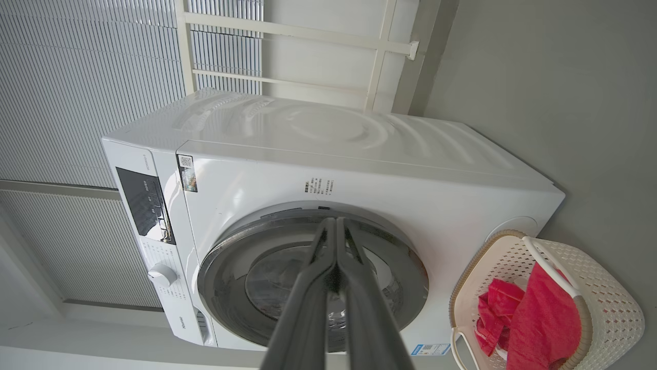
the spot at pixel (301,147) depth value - 47.0 centimeters
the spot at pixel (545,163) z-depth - 53.1 centimeters
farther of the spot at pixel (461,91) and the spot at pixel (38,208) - The spot at pixel (38,208)
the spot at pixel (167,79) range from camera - 133.1 centimeters
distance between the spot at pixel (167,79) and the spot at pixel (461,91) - 142.7 centimeters
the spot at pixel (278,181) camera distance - 42.9 centimeters
